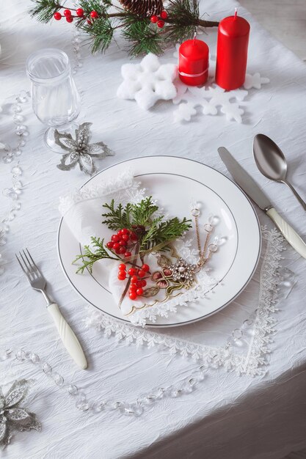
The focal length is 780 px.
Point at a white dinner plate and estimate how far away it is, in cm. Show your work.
Location: (177, 202)
Endpoints: (61, 263), (255, 213)
Apparent span = sqrt((255 - 61)^2 + (263 - 213)^2) = 200 px
Physical span ≈ 27.2 cm
Distance = focal length * physical span / apparent span = 780 * 27.2 / 200 = 106.1 cm
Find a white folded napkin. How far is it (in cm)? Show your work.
Location: (91, 225)
Endpoints: (82, 187), (175, 311)
Apparent span = sqrt((175 - 82)^2 + (311 - 187)^2) = 155 px
Physical span ≈ 20.9 cm
Distance = focal length * physical span / apparent span = 780 * 20.9 / 155 = 105.2 cm
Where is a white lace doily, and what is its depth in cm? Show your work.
Location: (232, 344)
Endpoints: (86, 325), (282, 296)
Apparent span = sqrt((282 - 86)^2 + (325 - 296)^2) = 198 px
Physical span ≈ 24.9 cm
Distance = focal length * physical span / apparent span = 780 * 24.9 / 198 = 98.1 cm
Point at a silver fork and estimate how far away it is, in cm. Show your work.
Location: (52, 309)
Endpoints: (20, 251), (84, 369)
Apparent span = sqrt((84 - 20)^2 + (369 - 251)^2) = 134 px
Physical span ≈ 17.2 cm
Distance = focal length * physical span / apparent span = 780 * 17.2 / 134 = 100.1 cm
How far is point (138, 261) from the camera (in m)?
1.043
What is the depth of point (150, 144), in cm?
118.7
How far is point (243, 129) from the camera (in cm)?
119.7
